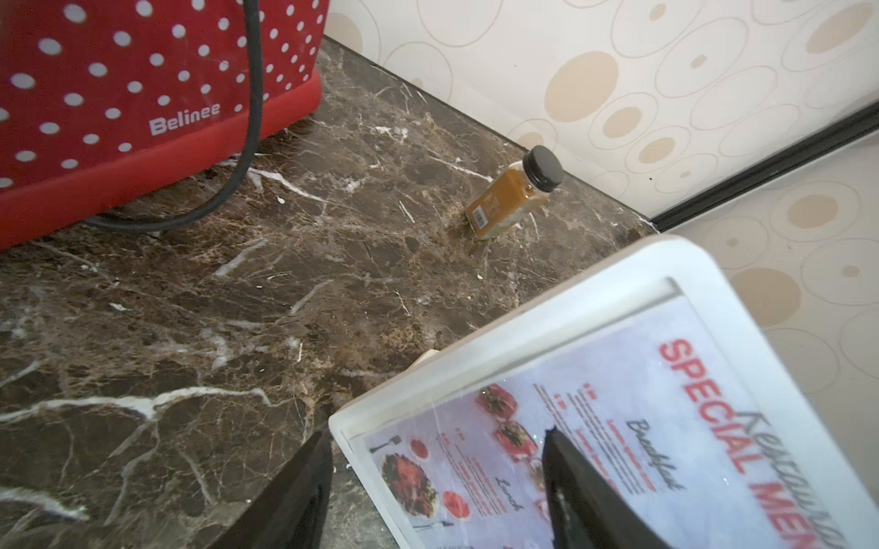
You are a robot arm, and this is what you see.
The breadth of the bottle at (520, 189) is about 47 millimeters.
Checking the menu at (642, 391) against the bottle at (520, 189), the farther from the camera turns out to be the bottle.
The distance between the camera and the black lid at (545, 172) comes out to 286 millimeters.
